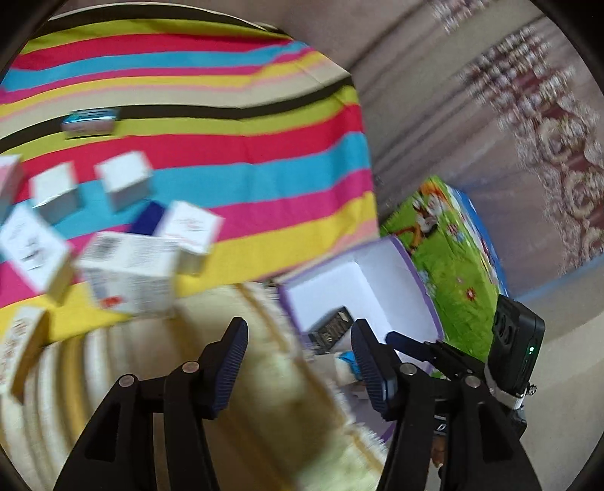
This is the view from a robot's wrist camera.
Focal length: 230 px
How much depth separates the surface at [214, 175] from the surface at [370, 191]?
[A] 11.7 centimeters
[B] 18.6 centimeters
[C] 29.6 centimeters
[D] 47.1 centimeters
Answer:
A
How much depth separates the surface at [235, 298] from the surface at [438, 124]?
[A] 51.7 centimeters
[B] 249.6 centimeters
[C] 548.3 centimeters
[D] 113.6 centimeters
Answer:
A
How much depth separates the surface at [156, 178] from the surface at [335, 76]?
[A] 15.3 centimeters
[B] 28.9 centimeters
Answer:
A
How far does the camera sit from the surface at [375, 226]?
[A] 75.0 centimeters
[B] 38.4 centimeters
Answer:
B
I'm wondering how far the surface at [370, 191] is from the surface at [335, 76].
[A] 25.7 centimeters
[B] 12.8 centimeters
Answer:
A
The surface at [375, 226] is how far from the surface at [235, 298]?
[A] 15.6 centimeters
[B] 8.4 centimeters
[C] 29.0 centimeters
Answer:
C
